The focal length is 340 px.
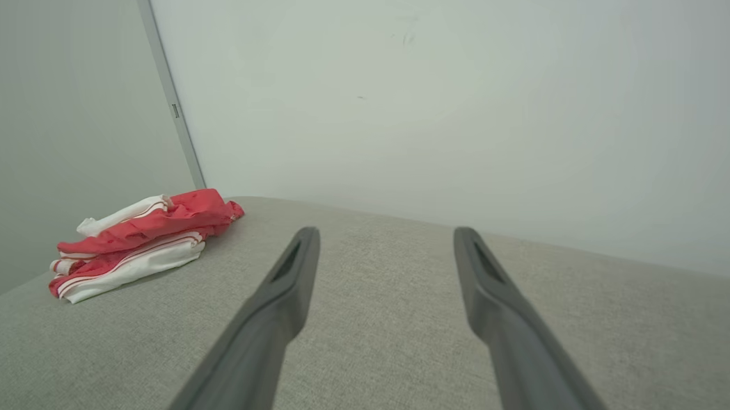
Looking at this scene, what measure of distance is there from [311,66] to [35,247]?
728 millimetres

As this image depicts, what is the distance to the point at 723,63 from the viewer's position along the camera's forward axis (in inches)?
14.26

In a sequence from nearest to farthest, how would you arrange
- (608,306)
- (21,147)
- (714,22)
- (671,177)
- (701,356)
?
(701,356)
(608,306)
(714,22)
(671,177)
(21,147)

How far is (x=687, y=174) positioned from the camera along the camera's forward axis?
41.6 cm

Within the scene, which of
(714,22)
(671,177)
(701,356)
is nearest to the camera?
(701,356)

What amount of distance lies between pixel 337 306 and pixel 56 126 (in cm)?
82.7

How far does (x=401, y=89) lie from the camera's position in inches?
23.66

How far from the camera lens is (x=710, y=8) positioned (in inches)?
13.92

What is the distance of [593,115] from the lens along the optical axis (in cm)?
45.5

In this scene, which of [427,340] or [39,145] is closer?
[427,340]

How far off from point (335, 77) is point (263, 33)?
20.1 cm

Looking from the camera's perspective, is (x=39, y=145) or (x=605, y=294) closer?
(x=605, y=294)

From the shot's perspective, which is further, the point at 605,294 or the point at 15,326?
the point at 15,326

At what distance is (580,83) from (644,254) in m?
0.27

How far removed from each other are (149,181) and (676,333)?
1.10 metres

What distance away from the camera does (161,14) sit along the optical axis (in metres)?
0.88

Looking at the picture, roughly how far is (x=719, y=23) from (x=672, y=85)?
0.08 m

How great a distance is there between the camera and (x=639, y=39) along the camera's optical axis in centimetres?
40.1

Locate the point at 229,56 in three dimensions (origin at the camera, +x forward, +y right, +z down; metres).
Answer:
(0.807, -0.313, -0.344)

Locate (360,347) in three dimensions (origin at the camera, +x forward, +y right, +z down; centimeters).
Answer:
(26.8, -0.4, 11.4)

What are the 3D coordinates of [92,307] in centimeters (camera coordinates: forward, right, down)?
(37.1, -29.6, 11.2)

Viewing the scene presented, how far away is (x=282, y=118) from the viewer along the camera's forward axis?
78.4cm

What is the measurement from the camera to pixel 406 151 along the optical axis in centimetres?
63.8
